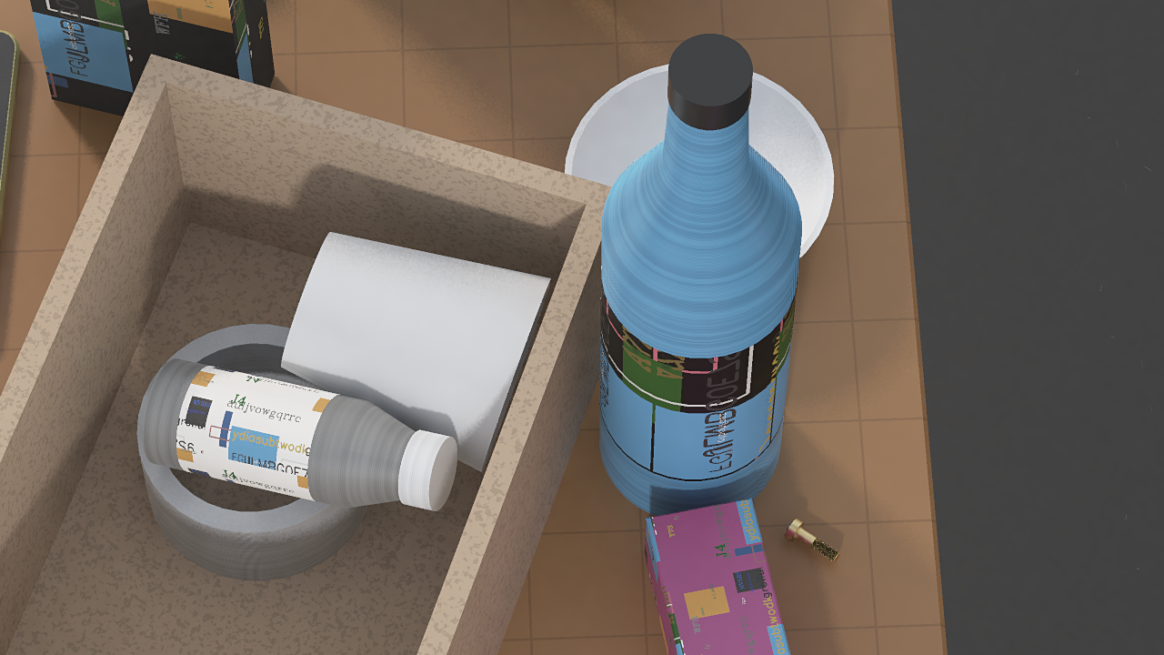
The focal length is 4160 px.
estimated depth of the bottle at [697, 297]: 5.1ft
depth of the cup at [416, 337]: 5.4ft
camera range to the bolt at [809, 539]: 5.6ft
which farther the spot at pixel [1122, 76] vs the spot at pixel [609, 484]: the spot at pixel [1122, 76]
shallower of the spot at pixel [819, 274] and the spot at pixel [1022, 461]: the spot at pixel [819, 274]
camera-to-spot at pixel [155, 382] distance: 5.4ft
